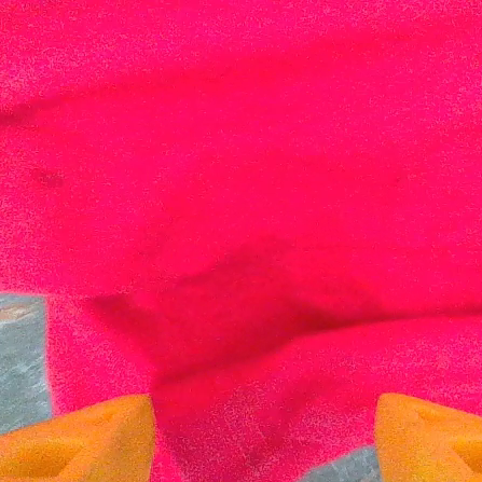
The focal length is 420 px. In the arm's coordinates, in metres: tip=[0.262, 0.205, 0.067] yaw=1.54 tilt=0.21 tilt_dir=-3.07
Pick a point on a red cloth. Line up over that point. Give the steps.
Red cloth: pixel (281, 215)
Going straight down, the gripper lands at: (267, 331)
Gap right in the image ≈ 0.004 m
Gap up in the image ≈ 0.038 m
Image right, in the arm's axes = (cos(yaw), sin(yaw)) = (cos(1.54), sin(1.54)) = (0.031, 1.000)
Image up, in the arm's axes = (-sin(yaw), cos(yaw)) = (-1.000, 0.031)
Move = gap right * image right + gap up * image up = 0.004 * (0.031, 1.000) + 0.038 * (-1.000, 0.031) = (-0.038, 0.005) m
New position = tip + move = (0.262, 0.205) + (-0.038, 0.005) = (0.224, 0.210) m
Length of the move = sqrt((-0.038)^2 + 0.005^2) = 0.038 m
Lined up before moving (within 0.02 m)? 0.038 >= 0.02, so no
